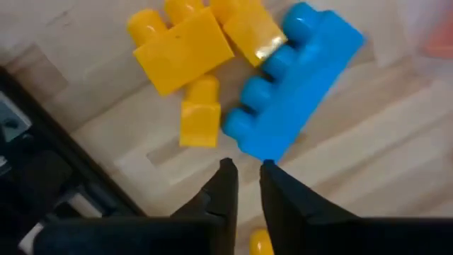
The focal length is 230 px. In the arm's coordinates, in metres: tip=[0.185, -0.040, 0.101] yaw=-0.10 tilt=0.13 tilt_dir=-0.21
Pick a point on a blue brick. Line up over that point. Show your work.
Blue brick: pixel (292, 89)
Spot straight below the gripper: (226, 113)
Error right in the image ≈ 0.050 m
Error up in the image ≈ 0.021 m
Image right, in the arm's axes = (cos(yaw), sin(yaw)) = (cos(-0.10), sin(-0.10)) = (0.995, -0.100)
Image up, in the arm's axes = (-sin(yaw), cos(yaw)) = (0.100, 0.995)
Move = error right * image right + error up * image up = 0.050 * (0.995, -0.100) + 0.021 * (0.100, 0.995) = (0.052, 0.016) m
Target = tip + move = (0.185, -0.040) + (0.052, 0.016) = (0.237, -0.024) m
Distance to move = sqrt(0.052^2 + 0.016^2) = 0.054 m
Lined up to begin with (within 0.02 m)? 0.054 >= 0.02, so no
